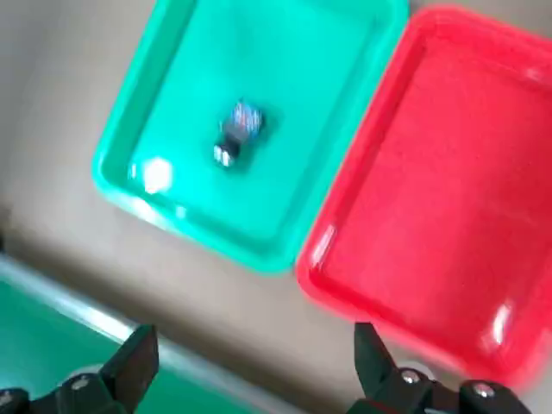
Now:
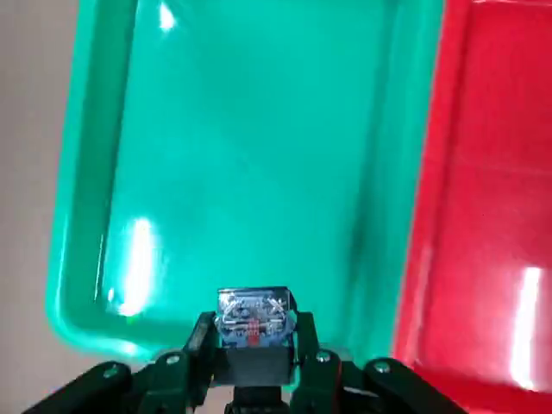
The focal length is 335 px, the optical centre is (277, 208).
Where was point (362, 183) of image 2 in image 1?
[319, 141]
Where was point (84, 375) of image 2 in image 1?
on the gripper
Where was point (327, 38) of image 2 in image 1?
[325, 38]
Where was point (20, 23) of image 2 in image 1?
out of view
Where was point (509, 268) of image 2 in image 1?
[397, 225]
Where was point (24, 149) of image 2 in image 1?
[103, 56]
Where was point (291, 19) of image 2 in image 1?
[305, 18]
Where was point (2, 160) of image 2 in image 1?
[86, 59]
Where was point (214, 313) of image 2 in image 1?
on the gripper
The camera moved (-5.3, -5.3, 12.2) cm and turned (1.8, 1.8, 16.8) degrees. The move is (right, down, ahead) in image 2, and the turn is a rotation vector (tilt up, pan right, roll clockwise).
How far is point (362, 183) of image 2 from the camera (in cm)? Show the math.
In image 1: (319, 141)
Lens distortion: small
Without the rotation = (319, 141) rotated by (-1.8, -1.8, -16.8) degrees = (289, 144)
Shift in x = 289 − 362 = -73 px
Pixels from centre = 289 − 277 = 12 px
Depth = (focal length × move right − pixels from centre × move ahead) ÷ shift = (335 × (-5.3) − 12 × 12.2) ÷ (-73) = (-1775.5 − 146.4) ÷ (-73) = -1921.9 ÷ (-73) = 26.3 cm
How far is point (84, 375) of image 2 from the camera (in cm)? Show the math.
In image 1: it moves with the camera, so can't triangulate
Estimated depth ≈ 10.1 cm
